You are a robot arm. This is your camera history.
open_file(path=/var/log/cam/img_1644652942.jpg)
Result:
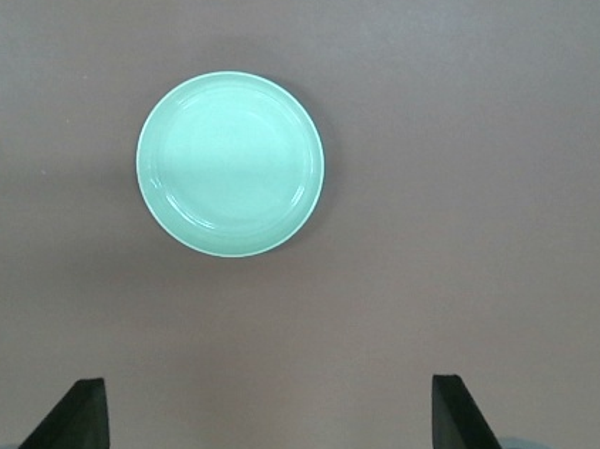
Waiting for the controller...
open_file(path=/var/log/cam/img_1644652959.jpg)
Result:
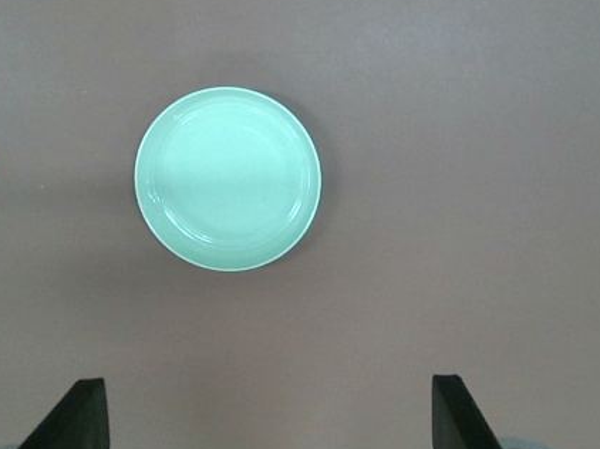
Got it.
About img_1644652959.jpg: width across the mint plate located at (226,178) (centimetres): 20.0
